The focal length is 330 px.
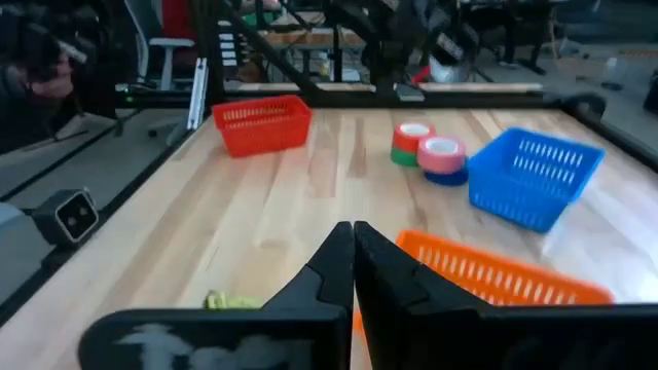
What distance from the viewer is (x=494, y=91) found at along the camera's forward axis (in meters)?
0.737

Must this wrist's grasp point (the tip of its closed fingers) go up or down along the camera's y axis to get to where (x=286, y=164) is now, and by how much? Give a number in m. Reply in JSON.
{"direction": "up", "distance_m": 0.049}

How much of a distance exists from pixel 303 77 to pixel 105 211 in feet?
1.505

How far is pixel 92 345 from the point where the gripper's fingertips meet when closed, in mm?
83

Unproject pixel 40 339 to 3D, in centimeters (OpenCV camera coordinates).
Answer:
(-23.7, 12.7, 27.2)

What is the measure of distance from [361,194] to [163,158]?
32.8cm

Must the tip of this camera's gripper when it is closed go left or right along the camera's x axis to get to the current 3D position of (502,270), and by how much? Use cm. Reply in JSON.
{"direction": "right", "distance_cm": 12.6}

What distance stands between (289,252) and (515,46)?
5.073m

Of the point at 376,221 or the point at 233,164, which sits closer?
the point at 376,221

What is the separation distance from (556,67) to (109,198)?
519.9 centimetres

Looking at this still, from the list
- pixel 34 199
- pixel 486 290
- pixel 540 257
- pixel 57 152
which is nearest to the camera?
pixel 486 290

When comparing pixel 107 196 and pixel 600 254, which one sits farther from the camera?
pixel 107 196

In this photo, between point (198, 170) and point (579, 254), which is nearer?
point (579, 254)

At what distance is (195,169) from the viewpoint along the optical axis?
1.673ft

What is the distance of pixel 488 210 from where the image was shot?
0.401 m

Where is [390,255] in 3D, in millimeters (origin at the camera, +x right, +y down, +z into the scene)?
(15, 17, 81)

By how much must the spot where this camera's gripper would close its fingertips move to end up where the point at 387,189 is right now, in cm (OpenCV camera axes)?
(6.8, -1.2, 34.1)

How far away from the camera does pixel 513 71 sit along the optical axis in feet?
12.799

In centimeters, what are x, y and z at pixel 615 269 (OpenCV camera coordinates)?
(28.0, 8.3, 32.4)

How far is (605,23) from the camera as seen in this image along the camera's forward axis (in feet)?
14.273

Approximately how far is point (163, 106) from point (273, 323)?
0.823 metres

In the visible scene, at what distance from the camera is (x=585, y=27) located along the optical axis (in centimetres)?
444.2

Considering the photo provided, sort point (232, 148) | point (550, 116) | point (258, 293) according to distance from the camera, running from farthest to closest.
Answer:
point (550, 116) → point (232, 148) → point (258, 293)

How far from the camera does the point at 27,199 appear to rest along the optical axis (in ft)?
6.266

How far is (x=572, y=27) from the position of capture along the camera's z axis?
448.1 centimetres

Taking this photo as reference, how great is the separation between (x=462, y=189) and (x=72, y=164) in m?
2.643

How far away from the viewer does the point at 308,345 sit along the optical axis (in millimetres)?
34
